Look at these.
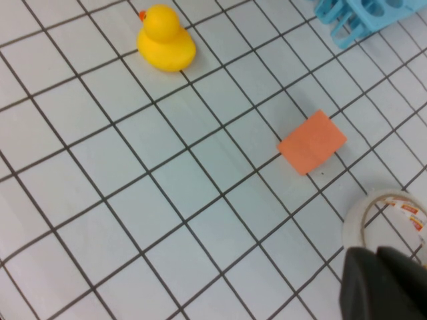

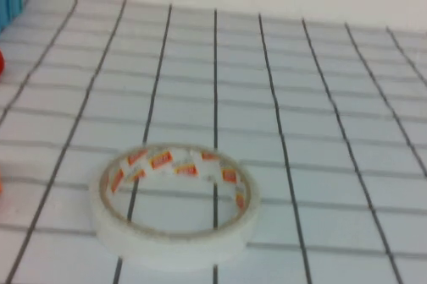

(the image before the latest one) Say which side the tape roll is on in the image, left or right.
Right.

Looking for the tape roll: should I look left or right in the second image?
Left.

